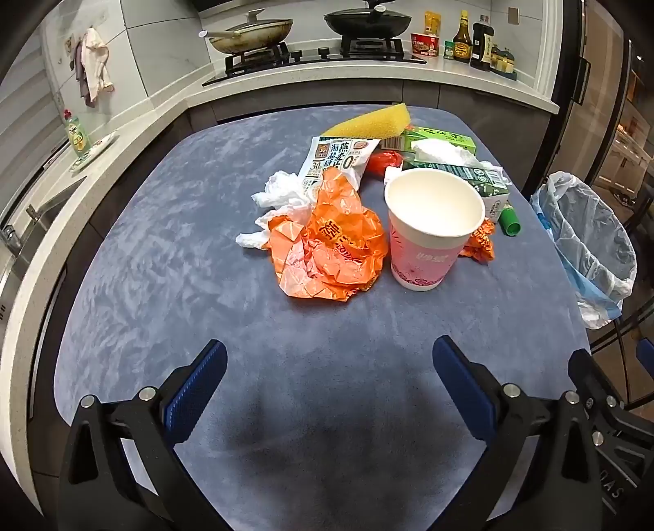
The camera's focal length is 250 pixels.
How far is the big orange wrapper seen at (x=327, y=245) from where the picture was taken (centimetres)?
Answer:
22.3cm
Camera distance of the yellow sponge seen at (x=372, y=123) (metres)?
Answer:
0.272m
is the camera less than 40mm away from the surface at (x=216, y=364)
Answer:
nope
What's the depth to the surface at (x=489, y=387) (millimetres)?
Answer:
68mm
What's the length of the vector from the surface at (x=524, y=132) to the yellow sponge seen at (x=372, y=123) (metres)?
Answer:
0.834m
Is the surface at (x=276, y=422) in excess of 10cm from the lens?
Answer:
yep
